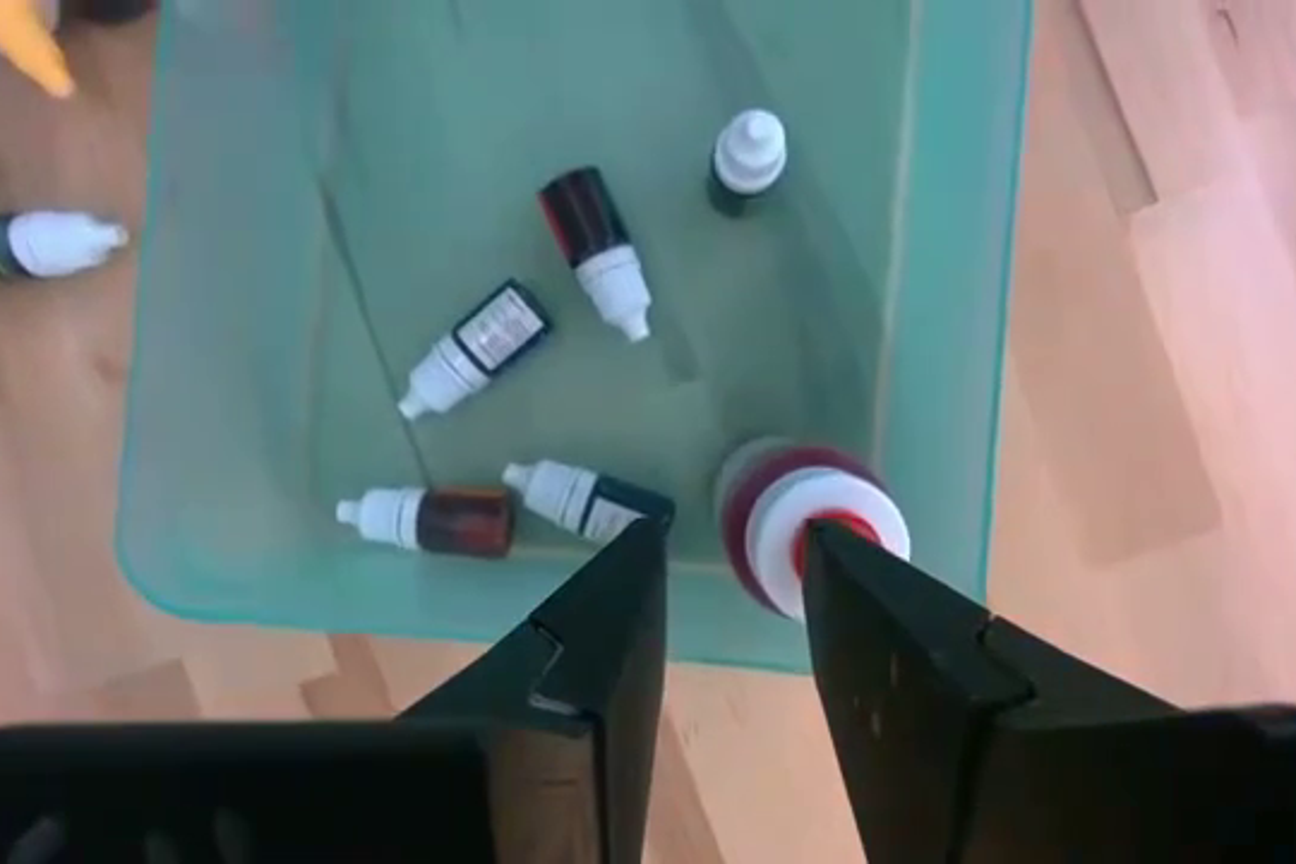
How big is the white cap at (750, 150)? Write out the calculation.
Actual span ~ 2.0 cm
Opposite edges: (750, 111), (750, 193)
Apparent span = 193 - 111 = 82 px
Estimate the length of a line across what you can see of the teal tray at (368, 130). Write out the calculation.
Actual span ~ 25.7 cm
Opposite edges: (143, 271), (1002, 343)
Apparent span = sqrt((1002 - 143)**2 + (343 - 271)**2) = 862 px
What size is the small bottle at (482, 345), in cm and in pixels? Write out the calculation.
Actual span ~ 5.0 cm
Opposite edges: (403, 414), (536, 300)
Apparent span = sqrt((536 - 403)**2 + (414 - 300)**2) = 175 px
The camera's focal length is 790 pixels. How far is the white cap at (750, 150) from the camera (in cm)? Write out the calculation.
Distance from the camera = focal length * actual span / apparent span = 790 * 2.0 / 82 = 19.3 cm
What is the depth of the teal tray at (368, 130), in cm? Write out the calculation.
Distance from the camera = focal length * actual span / apparent span = 790 * 25.7 / 862 = 23.6 cm
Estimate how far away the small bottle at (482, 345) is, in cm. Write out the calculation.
Distance from the camera = focal length * actual span / apparent span = 790 * 5.0 / 175 = 22.6 cm
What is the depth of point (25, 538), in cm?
23.2
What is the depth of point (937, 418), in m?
0.23
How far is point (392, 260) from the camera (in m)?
0.23
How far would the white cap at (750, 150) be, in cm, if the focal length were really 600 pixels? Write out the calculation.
Distance from the camera = focal length * actual span / apparent span = 600 * 2.0 / 82 = 14.6 cm
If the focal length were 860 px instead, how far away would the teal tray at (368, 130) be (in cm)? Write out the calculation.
Distance from the camera = focal length * actual span / apparent span = 860 * 25.7 / 862 = 25.6 cm
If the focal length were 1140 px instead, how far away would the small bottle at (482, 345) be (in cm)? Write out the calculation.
Distance from the camera = focal length * actual span / apparent span = 1140 * 5.0 / 175 = 32.6 cm
